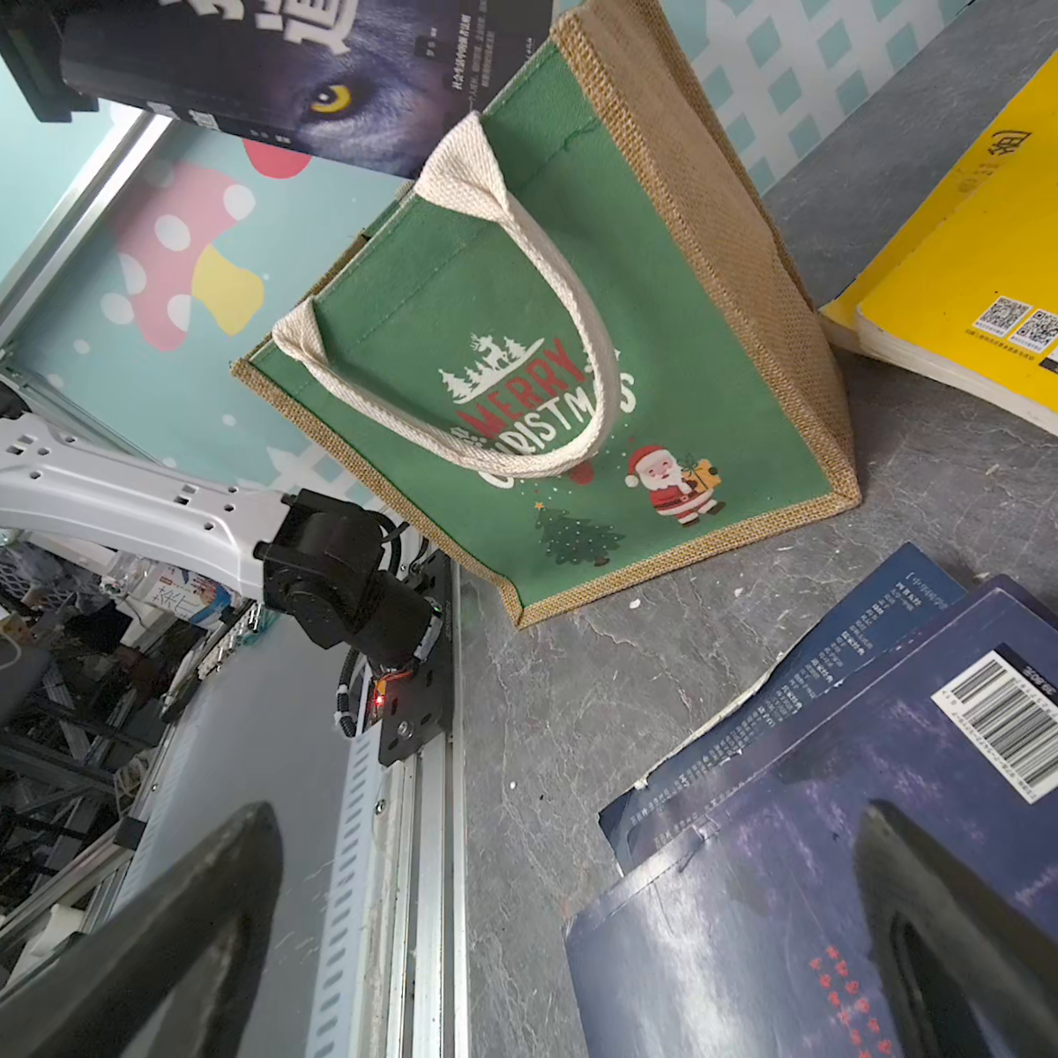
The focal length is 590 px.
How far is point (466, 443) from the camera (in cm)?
32.2
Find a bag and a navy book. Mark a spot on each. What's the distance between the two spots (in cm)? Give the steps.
Bag: at (480, 376), depth ≈ 30.1 cm
Navy book: at (1016, 784), depth ≈ 17.5 cm
Difference across the image ≈ 22.5 cm
Depth difference = 30.1 - 17.5 = 12.6 cm
Distance = √(difference across the image² + depth difference²) = √(22.5² + 12.6²) = 25.8 cm
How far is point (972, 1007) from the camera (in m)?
0.068
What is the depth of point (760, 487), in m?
0.327
